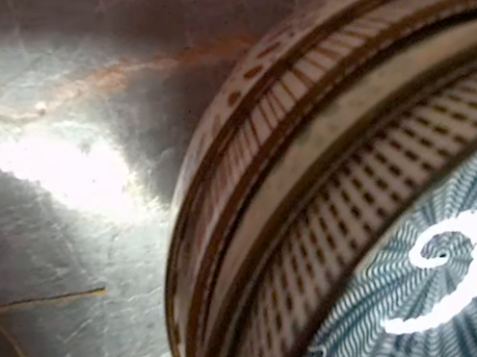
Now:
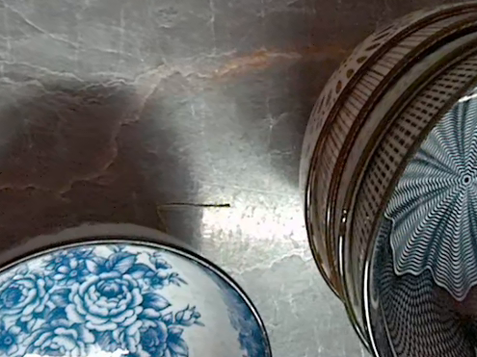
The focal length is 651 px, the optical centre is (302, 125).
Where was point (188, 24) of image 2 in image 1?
out of view
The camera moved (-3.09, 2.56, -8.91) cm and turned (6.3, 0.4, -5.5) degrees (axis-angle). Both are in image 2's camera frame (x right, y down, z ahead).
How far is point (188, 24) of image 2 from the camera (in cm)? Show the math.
Match in image 1: out of view, so can't triangulate
Depth ≈ 23.3 cm
